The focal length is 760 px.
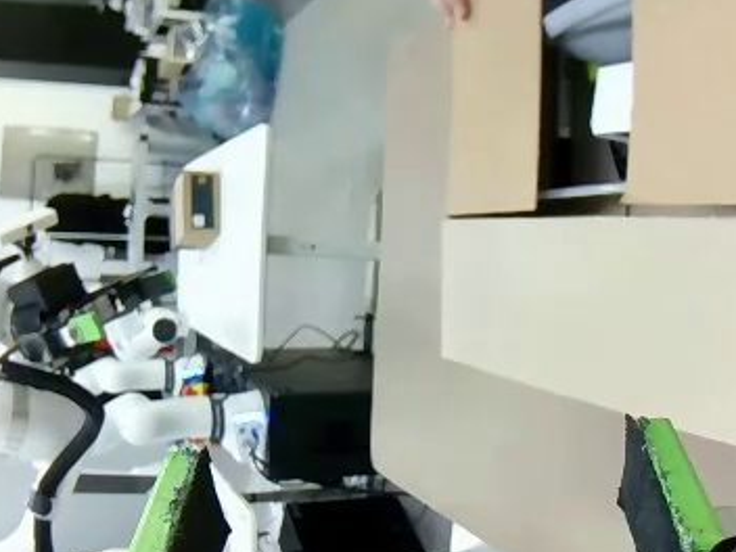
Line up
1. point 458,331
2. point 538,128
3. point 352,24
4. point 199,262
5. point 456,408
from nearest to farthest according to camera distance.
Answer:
point 538,128 < point 458,331 < point 456,408 < point 199,262 < point 352,24

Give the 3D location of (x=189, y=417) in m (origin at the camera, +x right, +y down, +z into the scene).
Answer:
(-0.454, 0.357, 1.877)

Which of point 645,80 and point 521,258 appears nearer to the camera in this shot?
point 645,80

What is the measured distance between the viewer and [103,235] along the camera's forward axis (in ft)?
14.311

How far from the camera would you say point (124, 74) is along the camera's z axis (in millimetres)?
4503

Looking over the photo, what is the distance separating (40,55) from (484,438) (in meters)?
4.384

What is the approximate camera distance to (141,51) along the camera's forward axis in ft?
14.861

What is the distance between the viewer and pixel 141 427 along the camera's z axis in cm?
179.4

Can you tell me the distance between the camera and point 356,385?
203.8cm

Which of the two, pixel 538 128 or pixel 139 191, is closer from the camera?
pixel 538 128

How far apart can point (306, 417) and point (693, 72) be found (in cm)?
162.1

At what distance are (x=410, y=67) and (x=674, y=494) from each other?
0.902m

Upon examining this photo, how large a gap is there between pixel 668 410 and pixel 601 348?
0.070m

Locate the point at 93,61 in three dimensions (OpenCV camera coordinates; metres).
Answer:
(-1.716, -1.332, 4.420)

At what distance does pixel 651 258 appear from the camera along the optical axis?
1.406 feet

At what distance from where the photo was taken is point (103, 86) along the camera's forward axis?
4448mm

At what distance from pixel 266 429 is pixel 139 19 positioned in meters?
3.392

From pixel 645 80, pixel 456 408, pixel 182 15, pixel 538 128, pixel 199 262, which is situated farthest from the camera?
pixel 182 15

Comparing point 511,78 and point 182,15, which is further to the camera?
point 182,15

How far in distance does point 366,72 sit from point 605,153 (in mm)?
2396

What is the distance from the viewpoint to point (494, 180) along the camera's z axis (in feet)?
1.920

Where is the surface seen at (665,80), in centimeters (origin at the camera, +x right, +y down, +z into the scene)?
(17.1, -11.3, 40.7)

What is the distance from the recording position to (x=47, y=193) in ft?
14.168
